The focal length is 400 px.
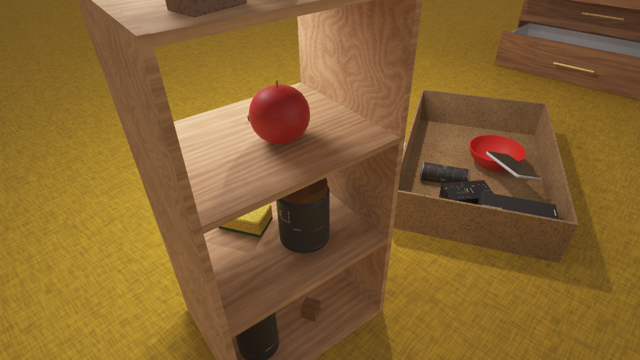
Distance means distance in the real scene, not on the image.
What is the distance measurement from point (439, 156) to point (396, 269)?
0.501 m

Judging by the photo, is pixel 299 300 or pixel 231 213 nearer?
pixel 231 213

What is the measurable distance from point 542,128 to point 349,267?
84.5 cm

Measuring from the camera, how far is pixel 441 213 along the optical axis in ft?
3.096

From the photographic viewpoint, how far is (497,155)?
1134mm

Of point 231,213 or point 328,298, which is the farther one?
point 328,298

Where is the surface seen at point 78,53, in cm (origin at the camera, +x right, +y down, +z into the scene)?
(-128.3, -67.5, 212.6)

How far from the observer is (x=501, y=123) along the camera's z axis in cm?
138.0

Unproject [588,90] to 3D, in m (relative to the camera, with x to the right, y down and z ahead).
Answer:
(1.109, -0.371, 1.652)

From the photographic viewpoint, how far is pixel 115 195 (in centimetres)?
114.8

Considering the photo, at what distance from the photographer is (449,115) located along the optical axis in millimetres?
1422

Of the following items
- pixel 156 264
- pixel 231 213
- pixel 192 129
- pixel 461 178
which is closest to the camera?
pixel 231 213

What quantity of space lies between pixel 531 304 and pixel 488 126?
0.739 metres

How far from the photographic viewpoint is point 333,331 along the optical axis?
77.9 centimetres

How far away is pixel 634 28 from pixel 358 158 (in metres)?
1.744

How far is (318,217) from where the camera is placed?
62.4cm

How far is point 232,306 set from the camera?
588 mm
